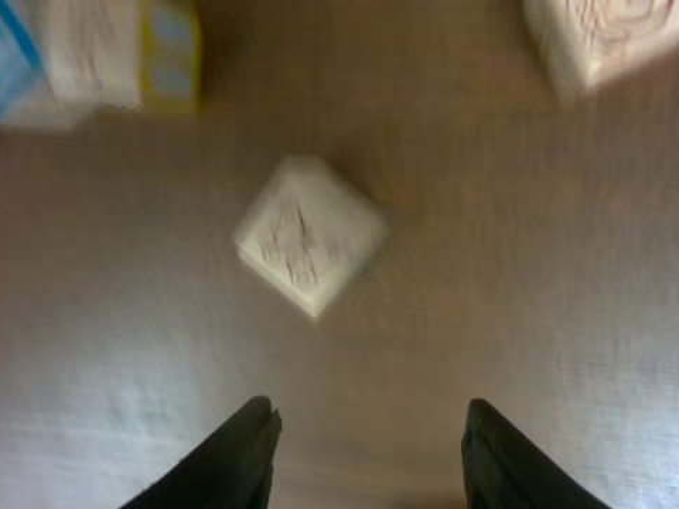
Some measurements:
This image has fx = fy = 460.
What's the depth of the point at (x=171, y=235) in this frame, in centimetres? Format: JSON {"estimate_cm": 17.5}
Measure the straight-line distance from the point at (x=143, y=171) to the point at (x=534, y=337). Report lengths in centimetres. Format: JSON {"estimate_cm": 15.0}
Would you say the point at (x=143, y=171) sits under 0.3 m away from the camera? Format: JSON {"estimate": true}
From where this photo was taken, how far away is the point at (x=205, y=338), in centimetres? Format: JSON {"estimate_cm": 18.0}
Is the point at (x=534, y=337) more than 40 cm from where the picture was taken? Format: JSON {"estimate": false}
